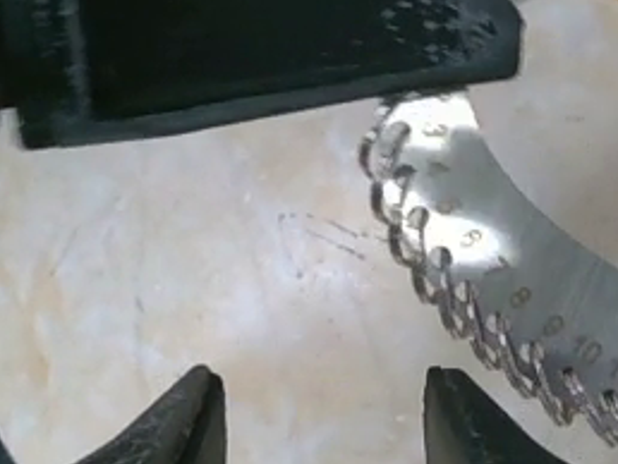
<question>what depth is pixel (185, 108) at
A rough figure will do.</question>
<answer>Approximately 15 cm.</answer>
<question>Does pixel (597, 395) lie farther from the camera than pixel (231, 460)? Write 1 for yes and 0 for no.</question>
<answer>0</answer>
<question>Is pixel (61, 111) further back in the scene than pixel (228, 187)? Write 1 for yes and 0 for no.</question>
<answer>0</answer>
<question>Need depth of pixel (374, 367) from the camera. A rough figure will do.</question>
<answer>Approximately 28 cm.</answer>
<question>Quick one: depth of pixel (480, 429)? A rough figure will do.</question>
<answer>Approximately 11 cm.</answer>
